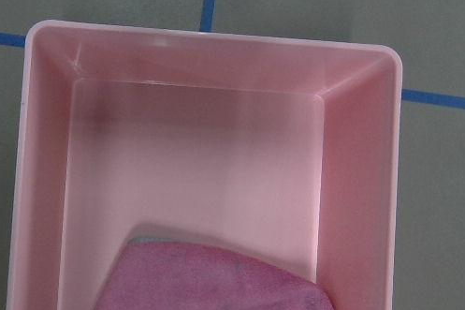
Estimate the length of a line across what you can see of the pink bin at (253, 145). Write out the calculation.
True span ≈ 24.3 cm
Edges: (14, 210), (393, 231)
Span in the image = √((393 − 14)² + (231 − 210)²) = 380 px
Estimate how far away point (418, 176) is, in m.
0.387
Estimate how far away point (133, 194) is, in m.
0.375
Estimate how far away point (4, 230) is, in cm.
37.2
